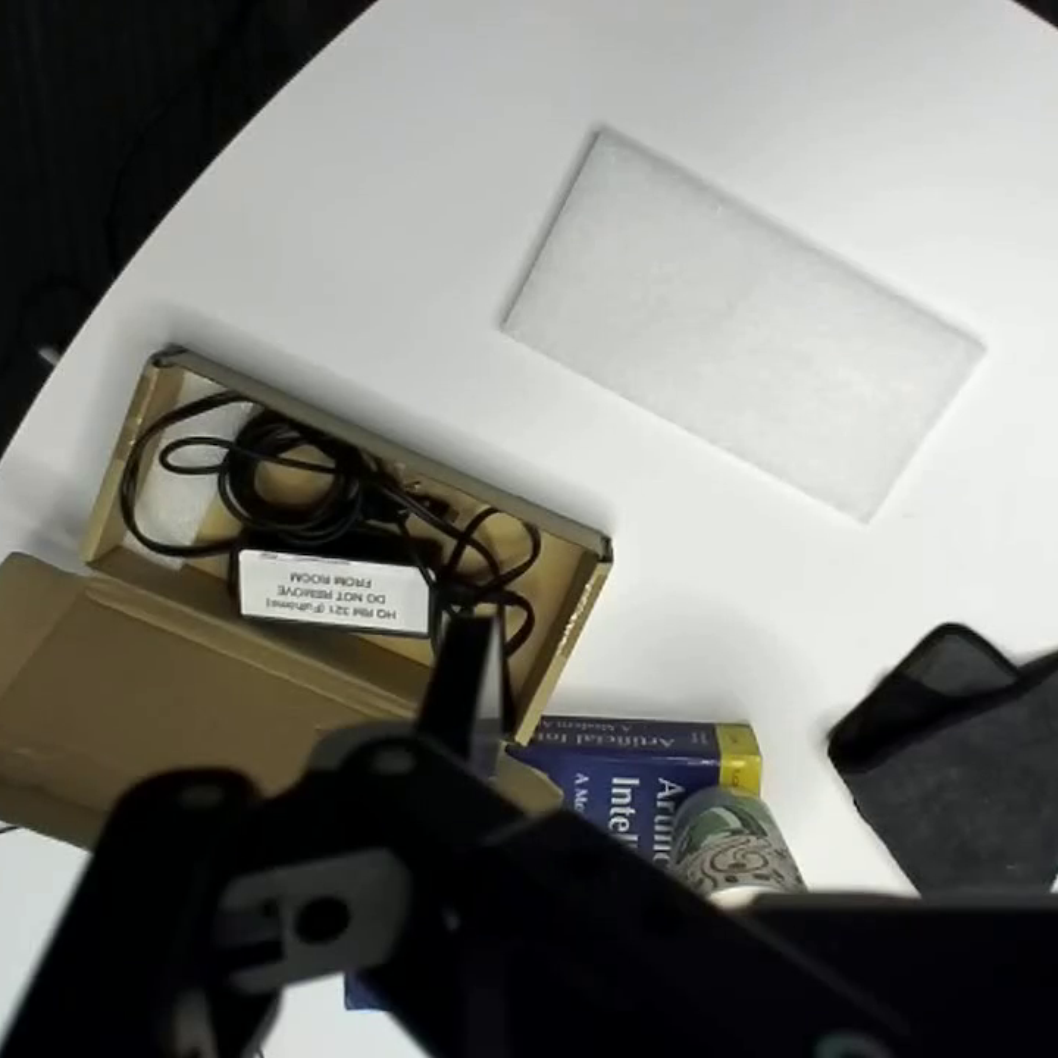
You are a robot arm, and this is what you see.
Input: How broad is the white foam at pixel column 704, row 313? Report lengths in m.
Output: The white foam at pixel column 704, row 313: about 0.116 meters.
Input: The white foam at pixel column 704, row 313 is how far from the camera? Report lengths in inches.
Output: Somewhere near 22.8 inches.
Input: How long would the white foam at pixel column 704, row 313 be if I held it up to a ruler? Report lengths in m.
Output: About 0.233 meters.
